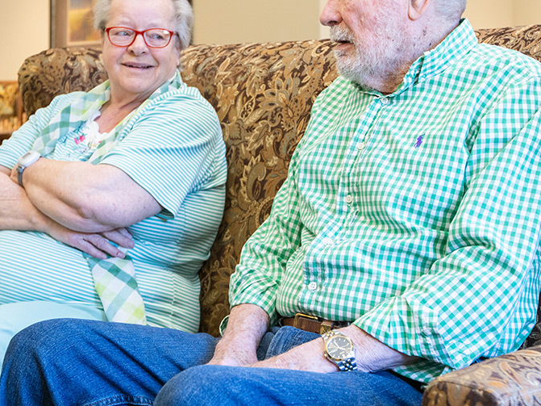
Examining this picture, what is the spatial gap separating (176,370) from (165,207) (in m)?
0.48

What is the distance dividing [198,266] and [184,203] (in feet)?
0.56

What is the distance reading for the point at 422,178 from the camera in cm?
146

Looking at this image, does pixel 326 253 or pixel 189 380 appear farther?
pixel 326 253

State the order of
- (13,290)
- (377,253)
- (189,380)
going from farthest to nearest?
(13,290) → (377,253) → (189,380)

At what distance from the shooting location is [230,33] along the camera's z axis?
4.90m

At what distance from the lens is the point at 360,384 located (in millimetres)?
1307

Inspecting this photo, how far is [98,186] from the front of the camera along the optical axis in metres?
1.82

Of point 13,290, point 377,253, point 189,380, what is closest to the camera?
point 189,380

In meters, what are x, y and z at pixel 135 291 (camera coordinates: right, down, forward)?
(-0.27, 0.17, 1.89)

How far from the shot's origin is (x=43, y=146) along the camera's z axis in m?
2.16

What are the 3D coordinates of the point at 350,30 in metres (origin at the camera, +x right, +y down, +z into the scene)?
(0.13, -0.29, 1.60)

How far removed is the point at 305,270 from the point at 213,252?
55cm

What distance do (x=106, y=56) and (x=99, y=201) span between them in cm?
40

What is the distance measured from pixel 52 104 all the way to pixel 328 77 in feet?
2.24

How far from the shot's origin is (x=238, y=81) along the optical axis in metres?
2.13

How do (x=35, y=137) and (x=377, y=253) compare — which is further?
(x=35, y=137)

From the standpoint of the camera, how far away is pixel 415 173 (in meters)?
1.47

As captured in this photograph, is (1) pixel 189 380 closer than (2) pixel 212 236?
Yes

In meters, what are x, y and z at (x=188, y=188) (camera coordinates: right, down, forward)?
(-0.16, -0.03, 1.92)

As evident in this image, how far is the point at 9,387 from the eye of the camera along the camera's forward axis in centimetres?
139

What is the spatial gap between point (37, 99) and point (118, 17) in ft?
1.80

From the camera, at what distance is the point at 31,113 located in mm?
2526
